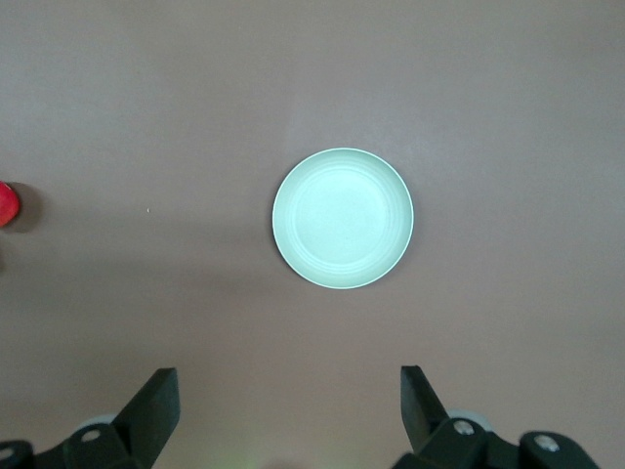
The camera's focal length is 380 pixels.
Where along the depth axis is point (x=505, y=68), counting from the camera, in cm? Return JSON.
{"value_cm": 59}
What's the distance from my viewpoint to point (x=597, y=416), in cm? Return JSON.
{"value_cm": 68}
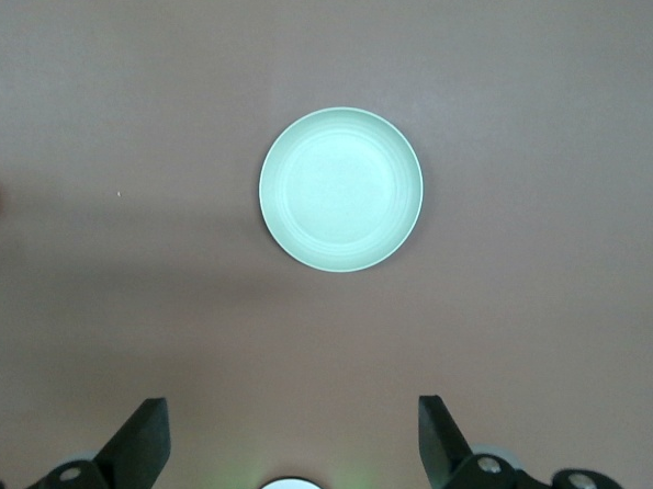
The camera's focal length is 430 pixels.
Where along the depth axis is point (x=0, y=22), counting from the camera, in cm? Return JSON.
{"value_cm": 56}
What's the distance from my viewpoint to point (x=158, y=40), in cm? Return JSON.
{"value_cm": 56}
